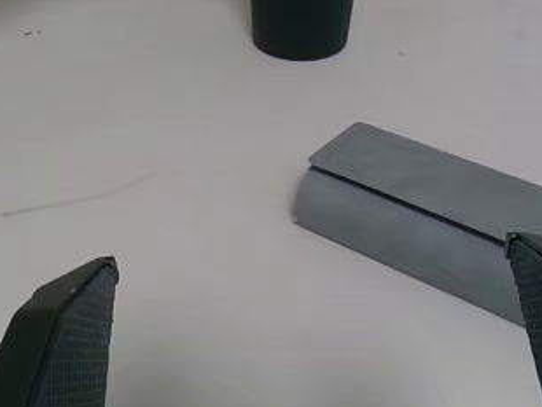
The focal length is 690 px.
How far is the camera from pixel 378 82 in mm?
416

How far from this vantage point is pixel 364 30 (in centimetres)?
47.4

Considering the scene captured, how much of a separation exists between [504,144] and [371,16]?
170mm

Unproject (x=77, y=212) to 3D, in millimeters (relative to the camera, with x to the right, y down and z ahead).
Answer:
(-89, 4, 315)

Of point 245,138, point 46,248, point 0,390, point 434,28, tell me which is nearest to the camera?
point 0,390

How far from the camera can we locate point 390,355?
253 mm

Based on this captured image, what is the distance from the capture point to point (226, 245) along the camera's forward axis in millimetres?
300

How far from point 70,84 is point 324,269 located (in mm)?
208

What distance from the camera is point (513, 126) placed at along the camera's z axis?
38.1 cm

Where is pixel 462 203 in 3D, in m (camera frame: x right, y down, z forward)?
(0.077, 0.000, 0.277)

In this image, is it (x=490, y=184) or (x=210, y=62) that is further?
(x=210, y=62)

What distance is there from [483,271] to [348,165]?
7.3cm

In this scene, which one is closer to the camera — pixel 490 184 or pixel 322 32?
pixel 490 184

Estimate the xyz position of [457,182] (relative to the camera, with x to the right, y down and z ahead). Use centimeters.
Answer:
(7.7, -0.8, 28.8)

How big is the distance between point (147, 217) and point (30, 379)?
225 mm

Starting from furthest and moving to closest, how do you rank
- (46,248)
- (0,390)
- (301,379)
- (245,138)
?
(245,138) > (46,248) > (301,379) > (0,390)

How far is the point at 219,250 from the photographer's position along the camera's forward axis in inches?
11.67

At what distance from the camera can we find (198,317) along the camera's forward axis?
266 mm

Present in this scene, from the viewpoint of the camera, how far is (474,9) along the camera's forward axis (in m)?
0.51

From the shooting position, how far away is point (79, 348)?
0.11 meters

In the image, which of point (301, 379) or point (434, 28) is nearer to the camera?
point (301, 379)

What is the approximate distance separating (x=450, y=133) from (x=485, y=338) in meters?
0.14
